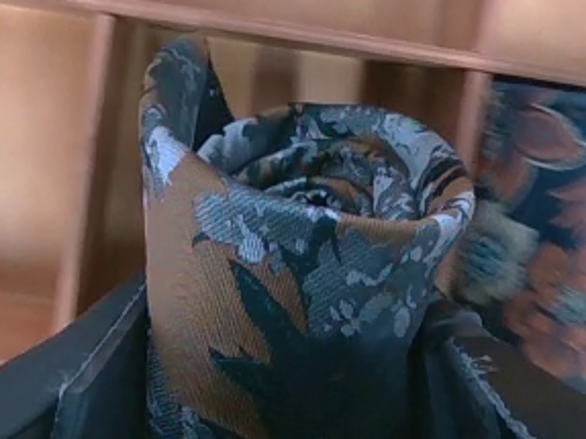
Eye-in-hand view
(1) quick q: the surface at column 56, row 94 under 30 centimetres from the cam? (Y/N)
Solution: Y
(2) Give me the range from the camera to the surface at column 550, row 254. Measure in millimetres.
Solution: Around 161 millimetres.
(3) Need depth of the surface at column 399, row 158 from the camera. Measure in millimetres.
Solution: I'd say 139 millimetres.
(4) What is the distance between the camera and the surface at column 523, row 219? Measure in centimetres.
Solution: Somewhere near 16.6 centimetres.
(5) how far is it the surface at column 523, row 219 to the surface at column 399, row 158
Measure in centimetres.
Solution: Best guess: 4.1 centimetres.
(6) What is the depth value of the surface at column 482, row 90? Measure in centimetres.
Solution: It's roughly 17.7 centimetres from the lens.
